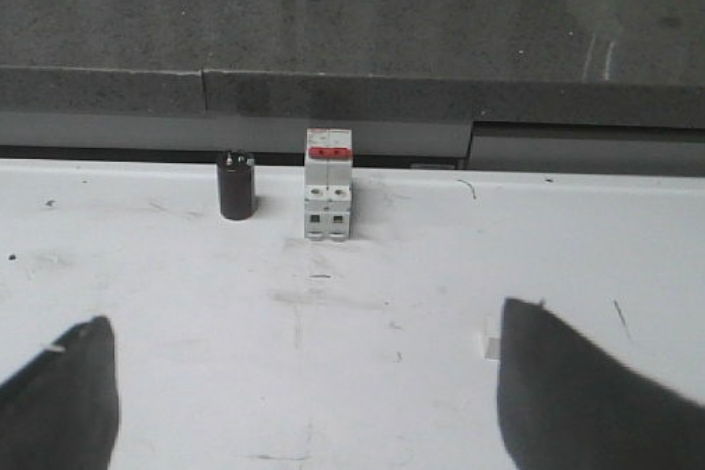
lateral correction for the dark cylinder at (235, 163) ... left
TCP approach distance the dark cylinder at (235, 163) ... 15.9 in
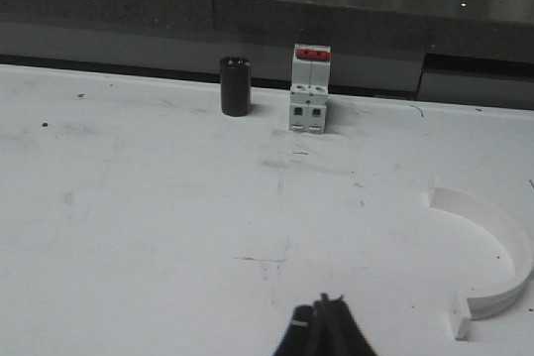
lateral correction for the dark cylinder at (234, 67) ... left
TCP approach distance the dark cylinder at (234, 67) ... 15.2 in
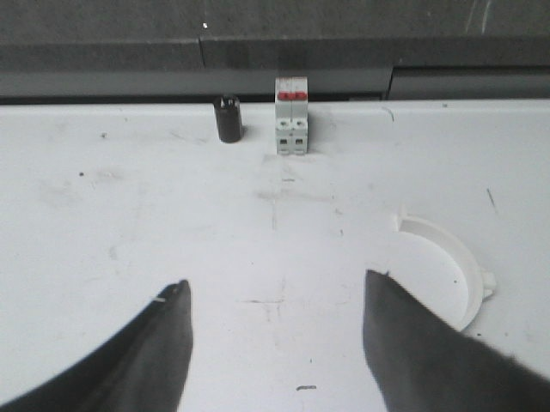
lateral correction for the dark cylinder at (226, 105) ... left
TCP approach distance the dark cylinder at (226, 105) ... 14.9 in
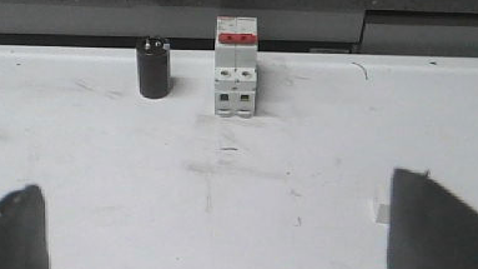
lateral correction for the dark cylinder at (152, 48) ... left
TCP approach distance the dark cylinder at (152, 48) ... 15.9 in
